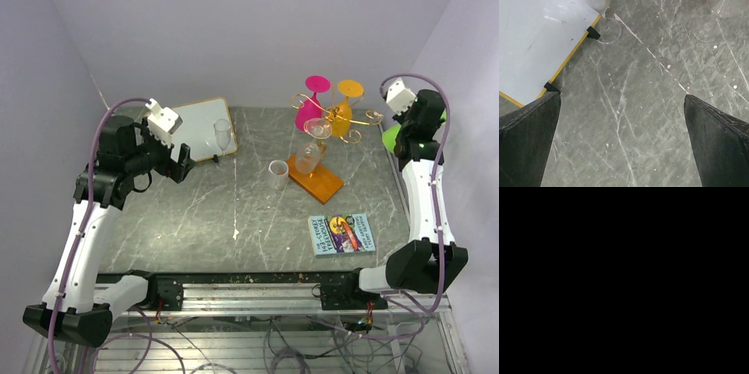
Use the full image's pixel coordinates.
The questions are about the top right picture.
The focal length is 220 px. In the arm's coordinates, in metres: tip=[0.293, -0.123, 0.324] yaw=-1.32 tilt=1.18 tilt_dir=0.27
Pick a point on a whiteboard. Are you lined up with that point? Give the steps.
Whiteboard: at (510, 24)
Spot straight below the gripper: (632, 127)
Gap right in the image ≈ -0.225 m
Gap up in the image ≈ 0.180 m
Image right, in the arm's axes = (cos(yaw), sin(yaw)) = (cos(-1.32), sin(-1.32)) = (0.248, -0.969)
Image up, in the arm's axes = (-sin(yaw), cos(yaw)) = (0.969, 0.248)
Move = gap right * image right + gap up * image up = -0.225 * (0.248, -0.969) + 0.180 * (0.969, 0.248) = (0.119, 0.263) m
Target = tip + move = (0.293, -0.123) + (0.119, 0.263) = (0.412, 0.140) m
Length of the move = sqrt(0.119^2 + 0.263^2) = 0.289 m
Lined up (within 0.02 m)? 0.289 >= 0.02, so no
